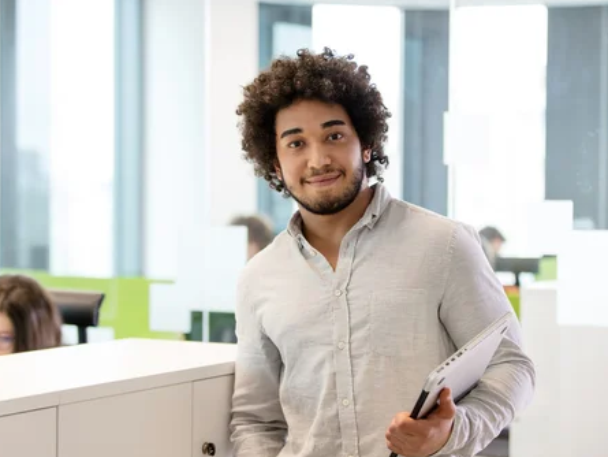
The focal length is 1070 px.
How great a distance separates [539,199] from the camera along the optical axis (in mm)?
3718

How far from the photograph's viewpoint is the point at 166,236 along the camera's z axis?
15.3 feet

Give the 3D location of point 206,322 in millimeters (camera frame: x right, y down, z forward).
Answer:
(-409, 394, 4522)

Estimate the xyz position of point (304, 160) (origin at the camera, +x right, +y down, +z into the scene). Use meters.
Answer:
(0.00, -0.11, 1.79)

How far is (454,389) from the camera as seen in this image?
1.48 meters

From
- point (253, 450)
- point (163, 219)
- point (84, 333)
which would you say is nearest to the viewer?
point (253, 450)

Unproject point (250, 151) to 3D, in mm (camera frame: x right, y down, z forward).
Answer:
(-100, -145, 2011)

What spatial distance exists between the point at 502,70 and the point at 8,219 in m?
2.44

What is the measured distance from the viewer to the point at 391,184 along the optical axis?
405 cm

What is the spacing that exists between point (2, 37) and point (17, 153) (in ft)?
1.78

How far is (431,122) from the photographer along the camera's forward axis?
400 centimetres

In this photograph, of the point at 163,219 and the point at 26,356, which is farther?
the point at 163,219

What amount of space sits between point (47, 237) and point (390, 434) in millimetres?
3677

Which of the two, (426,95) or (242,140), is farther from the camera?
(426,95)

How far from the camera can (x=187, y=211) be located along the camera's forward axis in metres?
4.58

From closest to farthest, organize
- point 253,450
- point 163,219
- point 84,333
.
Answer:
point 253,450
point 84,333
point 163,219

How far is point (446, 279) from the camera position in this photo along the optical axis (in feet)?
5.56

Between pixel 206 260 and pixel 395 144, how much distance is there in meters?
0.99

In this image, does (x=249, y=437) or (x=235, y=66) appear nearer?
(x=249, y=437)

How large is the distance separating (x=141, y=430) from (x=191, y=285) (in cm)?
290

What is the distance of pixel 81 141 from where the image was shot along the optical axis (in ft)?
15.9

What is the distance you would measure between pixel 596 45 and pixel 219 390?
233cm

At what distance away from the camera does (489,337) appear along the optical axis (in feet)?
4.83
